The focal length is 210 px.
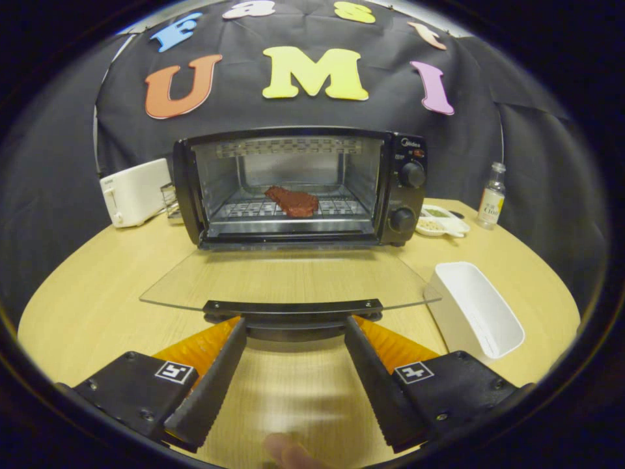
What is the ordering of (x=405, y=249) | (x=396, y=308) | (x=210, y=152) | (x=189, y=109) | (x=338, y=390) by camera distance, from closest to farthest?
(x=338, y=390), (x=396, y=308), (x=210, y=152), (x=405, y=249), (x=189, y=109)

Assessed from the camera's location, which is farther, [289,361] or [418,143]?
[418,143]

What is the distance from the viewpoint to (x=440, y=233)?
0.373 m

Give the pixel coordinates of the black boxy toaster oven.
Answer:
(299, 189)

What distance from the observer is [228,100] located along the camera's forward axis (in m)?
0.528

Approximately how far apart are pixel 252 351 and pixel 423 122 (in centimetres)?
89.7

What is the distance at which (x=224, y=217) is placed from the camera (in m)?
0.320

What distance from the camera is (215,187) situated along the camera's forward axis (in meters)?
0.317

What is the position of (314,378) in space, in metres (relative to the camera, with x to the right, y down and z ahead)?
(0.004, 0.131, 0.127)

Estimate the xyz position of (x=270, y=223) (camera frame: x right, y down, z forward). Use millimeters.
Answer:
(-65, -20, 322)

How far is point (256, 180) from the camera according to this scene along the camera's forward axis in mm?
482

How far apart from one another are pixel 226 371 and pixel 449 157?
3.158 feet

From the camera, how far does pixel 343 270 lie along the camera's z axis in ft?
0.922

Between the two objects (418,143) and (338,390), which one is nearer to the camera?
(338,390)

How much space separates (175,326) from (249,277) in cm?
12.3

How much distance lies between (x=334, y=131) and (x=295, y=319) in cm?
24.2

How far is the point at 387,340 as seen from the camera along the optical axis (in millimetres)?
103

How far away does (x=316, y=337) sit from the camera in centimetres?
14.1
